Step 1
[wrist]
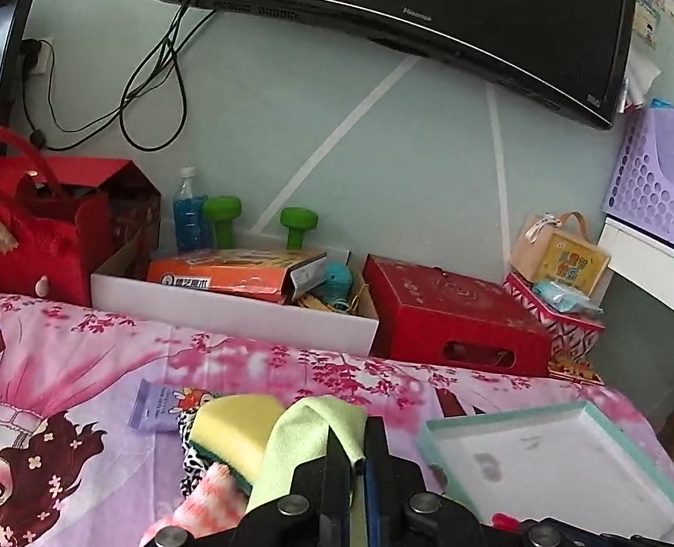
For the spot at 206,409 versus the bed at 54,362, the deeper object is the bed at 54,362.
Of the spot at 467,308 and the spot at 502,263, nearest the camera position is the spot at 467,308.
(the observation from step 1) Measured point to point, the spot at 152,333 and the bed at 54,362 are 13.0 centimetres apart.
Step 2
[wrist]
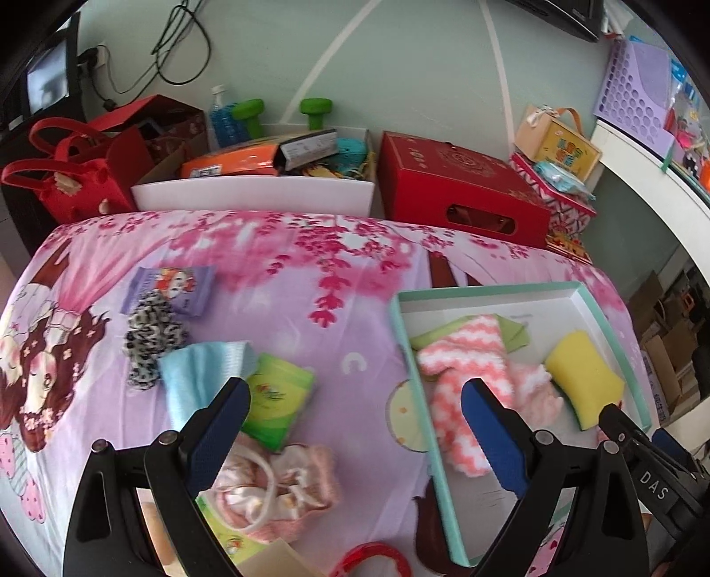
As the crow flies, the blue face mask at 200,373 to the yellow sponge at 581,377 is 31.9 centimetres.
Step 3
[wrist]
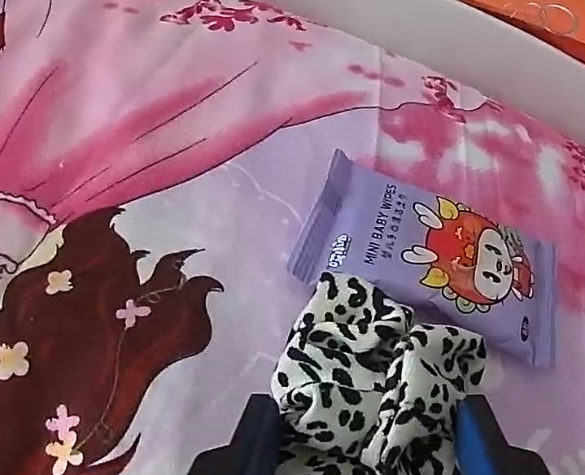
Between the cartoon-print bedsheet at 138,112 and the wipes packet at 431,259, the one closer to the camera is the wipes packet.
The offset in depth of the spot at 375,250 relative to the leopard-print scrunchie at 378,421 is 6.2 centimetres.
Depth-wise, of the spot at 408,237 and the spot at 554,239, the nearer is the spot at 408,237.
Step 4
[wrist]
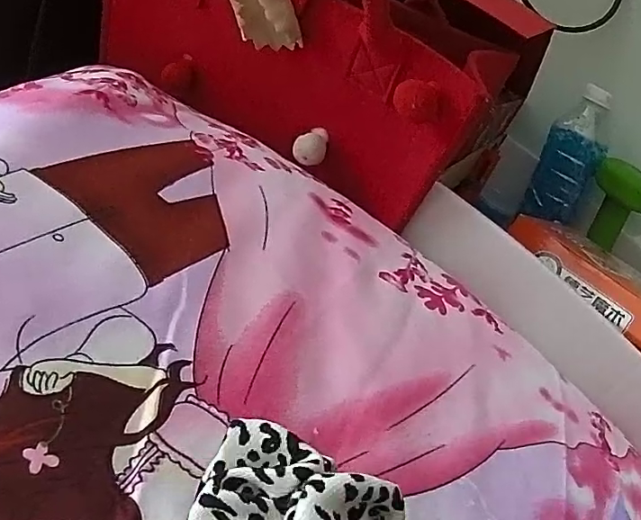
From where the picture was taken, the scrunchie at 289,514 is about 11.3 centimetres away.
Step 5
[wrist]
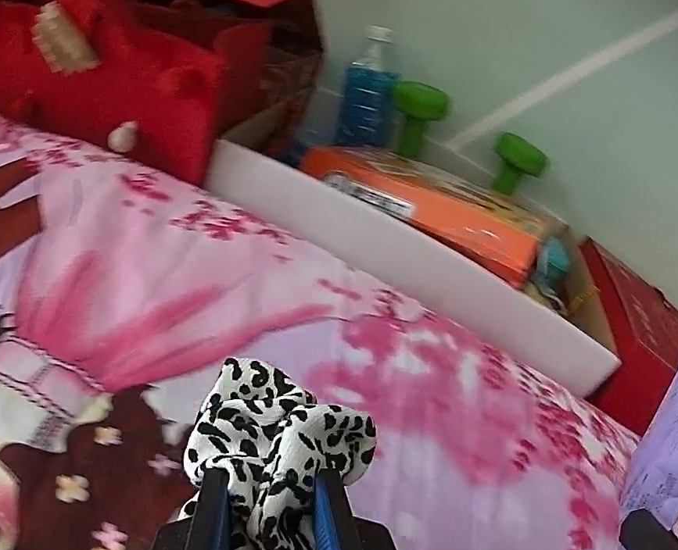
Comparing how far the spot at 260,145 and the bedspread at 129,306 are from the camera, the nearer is the bedspread at 129,306.
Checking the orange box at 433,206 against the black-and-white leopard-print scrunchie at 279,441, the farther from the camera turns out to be the orange box.
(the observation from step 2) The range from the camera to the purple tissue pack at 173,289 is 22.0 centimetres.
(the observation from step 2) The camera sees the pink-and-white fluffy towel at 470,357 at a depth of 17.7 centimetres.
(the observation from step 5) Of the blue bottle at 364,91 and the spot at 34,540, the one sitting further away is the blue bottle at 364,91.
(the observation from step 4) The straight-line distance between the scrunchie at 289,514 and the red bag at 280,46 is 31.6 centimetres.
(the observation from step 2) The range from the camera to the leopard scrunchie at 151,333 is 16.2 centimetres.
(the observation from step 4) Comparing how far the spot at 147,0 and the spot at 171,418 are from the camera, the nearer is the spot at 171,418.
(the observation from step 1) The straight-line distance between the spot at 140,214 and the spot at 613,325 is 129.3 centimetres.
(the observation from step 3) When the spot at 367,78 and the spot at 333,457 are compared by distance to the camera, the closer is the spot at 333,457.
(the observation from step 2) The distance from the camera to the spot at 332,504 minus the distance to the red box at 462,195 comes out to -27.1 centimetres.
